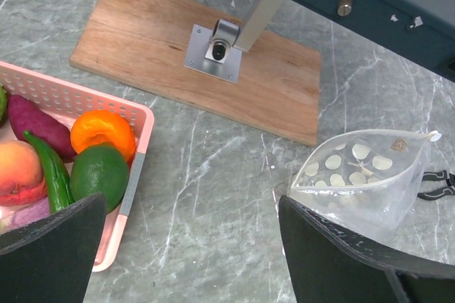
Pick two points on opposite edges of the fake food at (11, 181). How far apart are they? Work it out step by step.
Physical span ~ 7.9 cm
Edges: (2, 141), (17, 206)
Span in the image = sqrt((17 - 2)**2 + (206 - 141)**2) = 67 px
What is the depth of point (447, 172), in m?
0.627
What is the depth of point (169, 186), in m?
0.450
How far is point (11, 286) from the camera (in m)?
0.076
